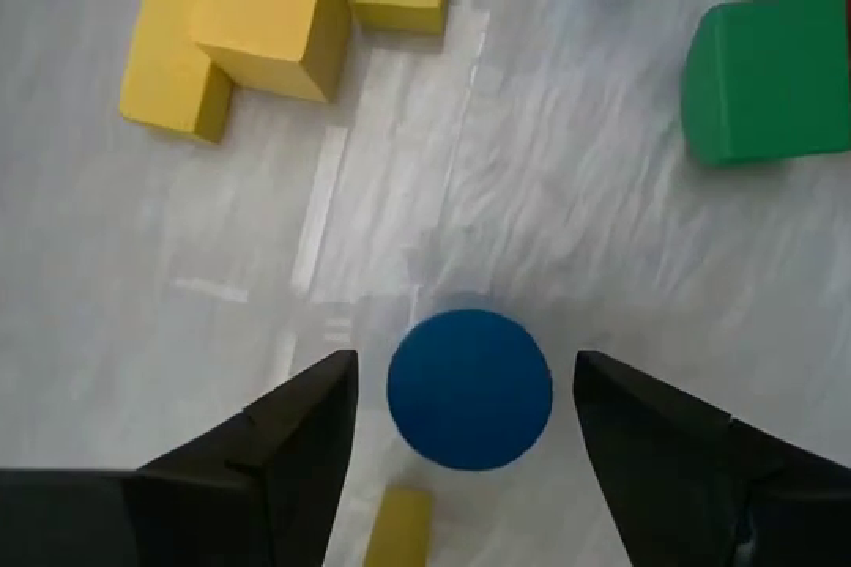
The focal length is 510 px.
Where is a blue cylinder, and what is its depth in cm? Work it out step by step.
Pixel: (470, 389)
Edge pixels: (386, 389), (552, 389)
Size in pixels = 552 - 386 = 166 px
Physical size ≈ 2.9 cm
Depth = focal length * physical size / size in pixels = 510 * 2.9 / 166 = 8.9 cm
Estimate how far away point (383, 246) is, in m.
0.152
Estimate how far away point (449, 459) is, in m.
0.091
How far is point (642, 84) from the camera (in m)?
0.144
